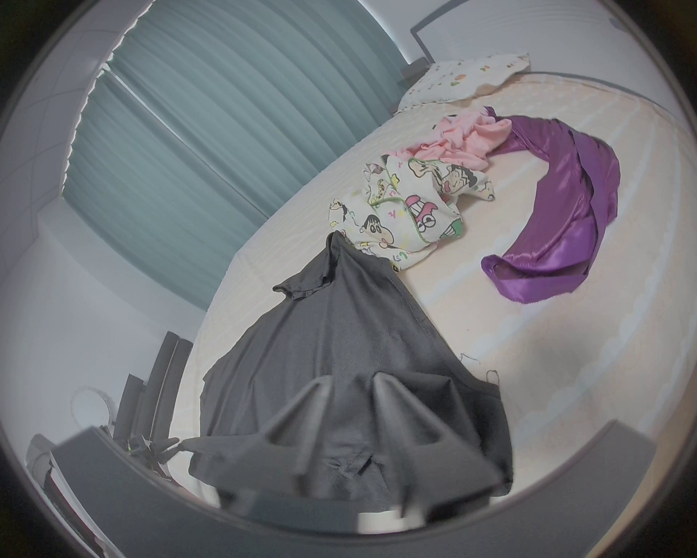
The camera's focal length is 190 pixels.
Does point (452,295) or point (210,174) sit farther from the camera?
point (210,174)
How far is point (195,307) from where the picture was taken?
216.2 centimeters
Now find how far point (452,295) is from point (210,174).
185.4 centimeters
How far is point (189,293) from where the picture was taken?
201.0 centimeters
Estimate depth: point (466,134).
21.7 centimeters
Is point (197,150) more than 70 centimeters from where the picture was taken?
yes
